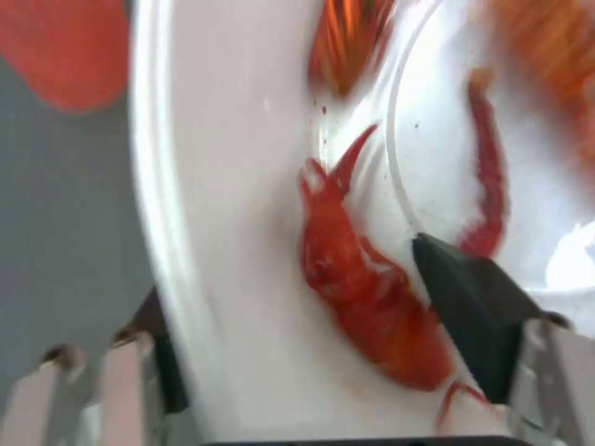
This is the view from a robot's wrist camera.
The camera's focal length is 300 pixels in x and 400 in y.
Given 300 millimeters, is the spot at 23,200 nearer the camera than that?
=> Yes.
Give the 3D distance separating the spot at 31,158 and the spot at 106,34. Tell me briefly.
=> My estimate is 63 millimeters.
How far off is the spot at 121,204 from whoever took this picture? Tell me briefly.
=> It's roughly 153 millimeters from the lens.
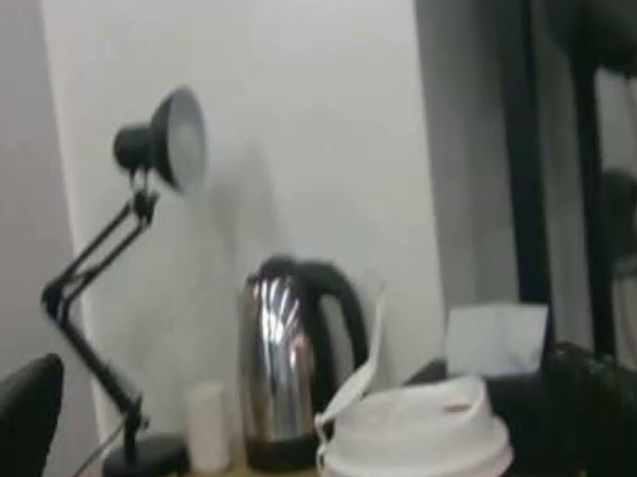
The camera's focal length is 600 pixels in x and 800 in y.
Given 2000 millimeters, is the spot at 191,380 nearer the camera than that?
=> Yes.
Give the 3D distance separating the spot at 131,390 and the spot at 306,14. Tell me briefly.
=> My estimate is 540 millimeters.
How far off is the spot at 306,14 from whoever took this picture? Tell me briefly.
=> It's roughly 951 millimeters from the lens.
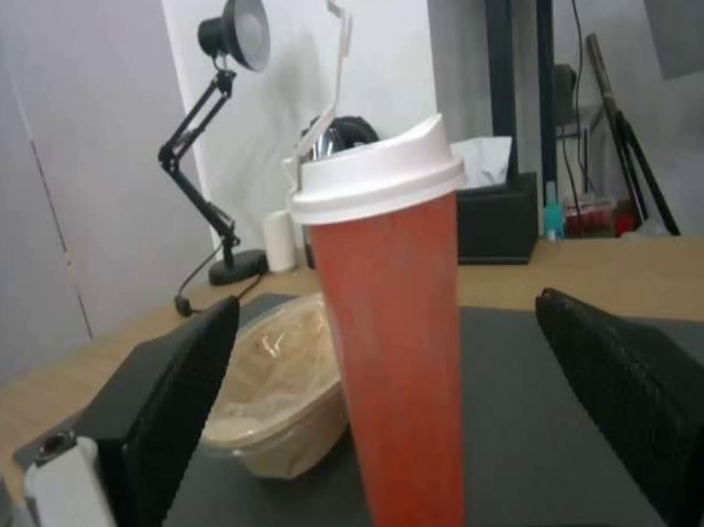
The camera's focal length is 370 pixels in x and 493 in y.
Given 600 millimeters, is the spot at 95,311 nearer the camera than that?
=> No.
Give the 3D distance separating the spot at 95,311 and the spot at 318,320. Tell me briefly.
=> My estimate is 991 millimeters.
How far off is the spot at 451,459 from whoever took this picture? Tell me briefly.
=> It's roughly 196 millimeters from the lens.
